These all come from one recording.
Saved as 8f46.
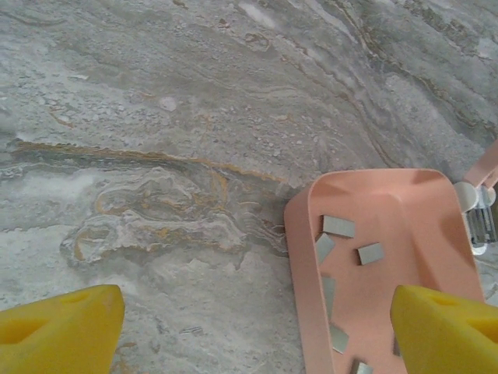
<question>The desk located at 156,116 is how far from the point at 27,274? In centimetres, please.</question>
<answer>11.3 centimetres.</answer>
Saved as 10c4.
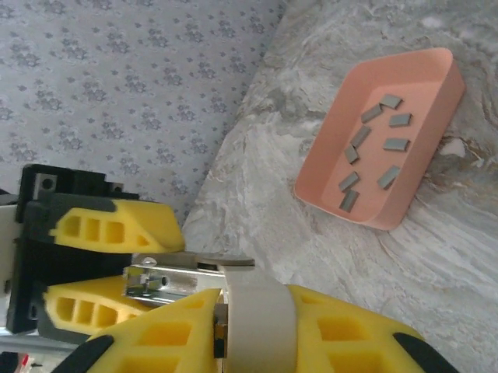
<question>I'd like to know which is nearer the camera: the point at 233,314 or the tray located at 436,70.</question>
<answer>The point at 233,314.</answer>
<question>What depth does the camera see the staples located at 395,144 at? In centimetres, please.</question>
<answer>32.1 centimetres.</answer>
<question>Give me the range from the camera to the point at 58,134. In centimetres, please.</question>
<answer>62.5 centimetres.</answer>
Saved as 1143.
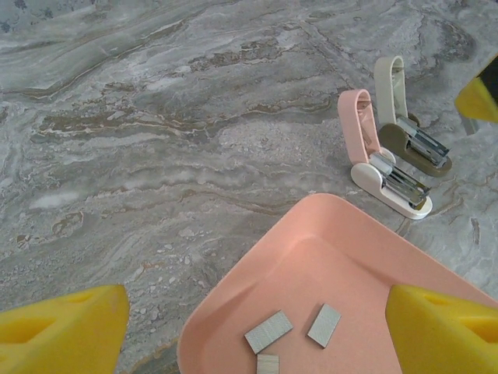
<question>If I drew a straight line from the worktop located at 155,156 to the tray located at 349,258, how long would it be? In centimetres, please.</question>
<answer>17.4 centimetres.</answer>
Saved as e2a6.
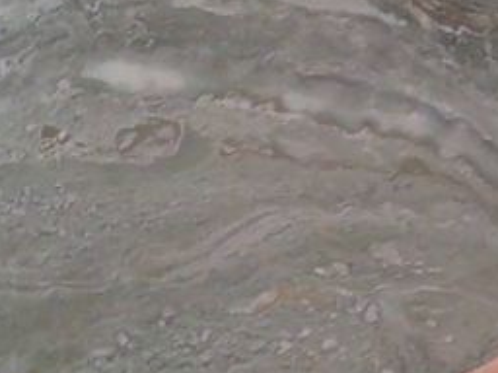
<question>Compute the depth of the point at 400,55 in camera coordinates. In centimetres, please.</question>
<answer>27.9 centimetres.</answer>
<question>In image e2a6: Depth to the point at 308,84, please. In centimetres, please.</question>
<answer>27.0 centimetres.</answer>
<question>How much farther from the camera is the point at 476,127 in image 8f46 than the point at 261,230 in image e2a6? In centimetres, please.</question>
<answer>8.8 centimetres.</answer>
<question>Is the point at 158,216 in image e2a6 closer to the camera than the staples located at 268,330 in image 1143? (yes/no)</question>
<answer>No.</answer>
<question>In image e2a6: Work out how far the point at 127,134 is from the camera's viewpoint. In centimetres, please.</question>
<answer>25.6 centimetres.</answer>
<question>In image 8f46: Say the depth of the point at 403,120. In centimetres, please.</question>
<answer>28.7 centimetres.</answer>
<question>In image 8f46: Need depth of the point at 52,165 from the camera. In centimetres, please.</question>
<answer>16.8 centimetres.</answer>
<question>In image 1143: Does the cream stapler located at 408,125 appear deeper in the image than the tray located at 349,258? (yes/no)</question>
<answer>Yes.</answer>
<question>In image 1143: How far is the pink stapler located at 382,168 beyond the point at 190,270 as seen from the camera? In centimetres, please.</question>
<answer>3.6 centimetres.</answer>
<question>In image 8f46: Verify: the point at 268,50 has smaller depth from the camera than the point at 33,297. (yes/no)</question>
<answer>No.</answer>
